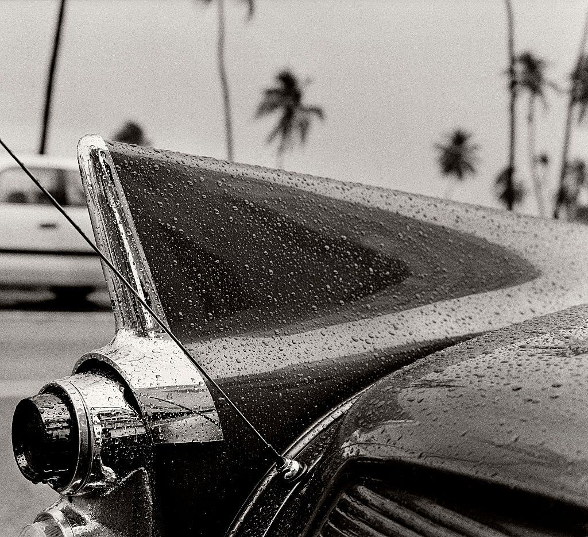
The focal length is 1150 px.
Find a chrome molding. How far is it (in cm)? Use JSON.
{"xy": [137, 328], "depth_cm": 159.5}
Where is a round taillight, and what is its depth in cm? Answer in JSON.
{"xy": [45, 438], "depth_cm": 145.1}
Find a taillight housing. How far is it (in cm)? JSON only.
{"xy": [76, 432], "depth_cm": 145.4}
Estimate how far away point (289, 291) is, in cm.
172.6
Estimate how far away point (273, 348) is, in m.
1.675
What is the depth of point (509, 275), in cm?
197.6
